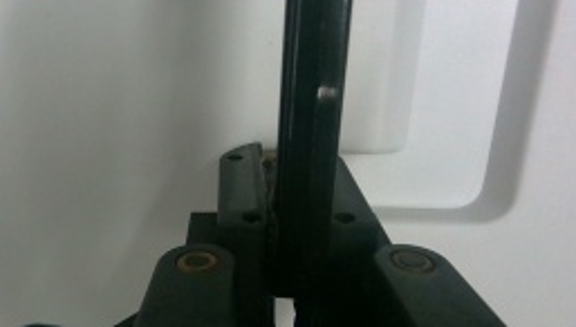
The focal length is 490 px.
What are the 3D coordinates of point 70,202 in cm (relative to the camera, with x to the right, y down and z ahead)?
(-8.1, 1.5, 17.2)

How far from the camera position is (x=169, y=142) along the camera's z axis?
0.558 ft

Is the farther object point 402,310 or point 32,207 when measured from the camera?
point 32,207

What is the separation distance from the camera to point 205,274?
0.073 meters

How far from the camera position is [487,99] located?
0.180 m

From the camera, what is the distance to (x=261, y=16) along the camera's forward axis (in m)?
0.163

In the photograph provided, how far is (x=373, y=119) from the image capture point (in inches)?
6.97

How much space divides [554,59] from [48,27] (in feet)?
0.557

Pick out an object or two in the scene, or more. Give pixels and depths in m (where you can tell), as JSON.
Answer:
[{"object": "lid", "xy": [81, 126], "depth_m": 0.166}, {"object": "handle", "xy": [312, 92]}]

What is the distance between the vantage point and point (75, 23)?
0.157 m

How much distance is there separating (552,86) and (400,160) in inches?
2.16

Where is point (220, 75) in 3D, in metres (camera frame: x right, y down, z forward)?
(-0.023, -0.030, 0.166)

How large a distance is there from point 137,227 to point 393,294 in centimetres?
12.6

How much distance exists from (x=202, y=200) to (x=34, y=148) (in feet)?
0.209

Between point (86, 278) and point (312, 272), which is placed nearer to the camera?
point (312, 272)

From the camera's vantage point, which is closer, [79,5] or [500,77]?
[79,5]

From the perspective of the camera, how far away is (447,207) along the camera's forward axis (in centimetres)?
18.8

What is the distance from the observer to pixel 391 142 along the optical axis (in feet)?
0.589
